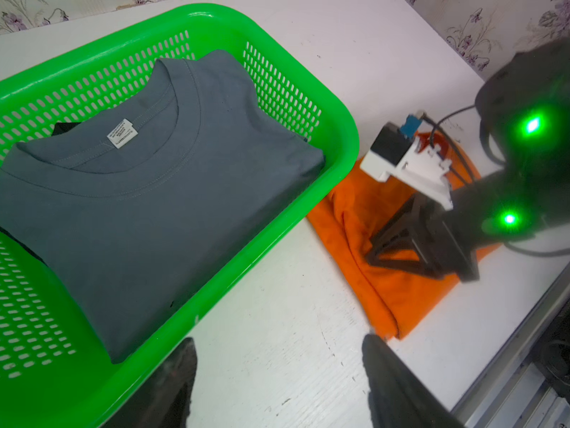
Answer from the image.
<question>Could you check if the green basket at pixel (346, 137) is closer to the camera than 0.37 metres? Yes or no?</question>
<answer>Yes.</answer>
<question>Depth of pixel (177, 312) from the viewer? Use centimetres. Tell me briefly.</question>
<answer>The distance from the camera to pixel (177, 312) is 17 centimetres.</answer>
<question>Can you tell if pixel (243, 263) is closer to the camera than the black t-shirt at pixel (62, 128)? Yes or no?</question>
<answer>Yes.</answer>
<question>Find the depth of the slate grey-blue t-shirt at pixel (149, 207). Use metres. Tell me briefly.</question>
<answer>The slate grey-blue t-shirt at pixel (149, 207) appears at a camera distance of 0.25 metres.</answer>
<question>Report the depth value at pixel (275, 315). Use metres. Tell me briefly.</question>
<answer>Along the camera's viewing axis, pixel (275, 315) is 0.28 metres out.</answer>
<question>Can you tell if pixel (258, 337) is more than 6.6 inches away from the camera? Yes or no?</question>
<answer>Yes.</answer>
